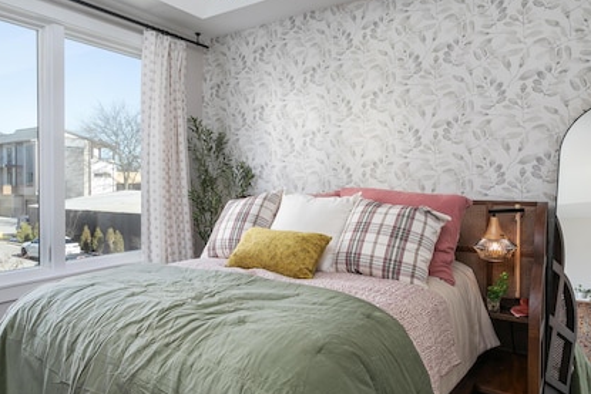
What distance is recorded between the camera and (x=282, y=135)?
3.49 metres

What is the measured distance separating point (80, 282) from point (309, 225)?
117cm

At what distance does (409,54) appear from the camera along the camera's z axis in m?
2.90

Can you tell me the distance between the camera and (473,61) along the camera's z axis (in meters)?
2.67

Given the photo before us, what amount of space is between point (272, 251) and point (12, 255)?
67.8 inches

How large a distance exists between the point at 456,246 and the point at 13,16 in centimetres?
293

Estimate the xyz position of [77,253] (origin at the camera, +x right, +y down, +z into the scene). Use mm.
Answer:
(-1495, 390, 3073)

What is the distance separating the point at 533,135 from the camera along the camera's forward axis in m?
2.52

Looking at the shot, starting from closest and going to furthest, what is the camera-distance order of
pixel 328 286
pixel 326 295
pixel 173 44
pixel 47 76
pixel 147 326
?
pixel 147 326 < pixel 326 295 < pixel 328 286 < pixel 47 76 < pixel 173 44

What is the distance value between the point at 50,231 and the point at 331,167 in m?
1.92

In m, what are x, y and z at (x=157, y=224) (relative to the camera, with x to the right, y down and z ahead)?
(-1.02, 0.20, 3.32)

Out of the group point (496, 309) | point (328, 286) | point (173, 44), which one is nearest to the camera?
point (328, 286)

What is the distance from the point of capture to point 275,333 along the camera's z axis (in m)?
1.27

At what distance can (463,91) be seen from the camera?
271cm

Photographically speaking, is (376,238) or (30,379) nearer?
(30,379)

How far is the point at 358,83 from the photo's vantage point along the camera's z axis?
311cm

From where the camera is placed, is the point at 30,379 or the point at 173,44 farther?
the point at 173,44

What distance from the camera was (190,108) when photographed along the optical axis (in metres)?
3.82

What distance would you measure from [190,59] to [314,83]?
117 cm

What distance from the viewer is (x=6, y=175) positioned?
2698 millimetres

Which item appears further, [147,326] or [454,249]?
[454,249]

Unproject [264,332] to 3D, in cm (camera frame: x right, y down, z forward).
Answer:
(-9, 38, 128)

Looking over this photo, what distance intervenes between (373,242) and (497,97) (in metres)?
1.17
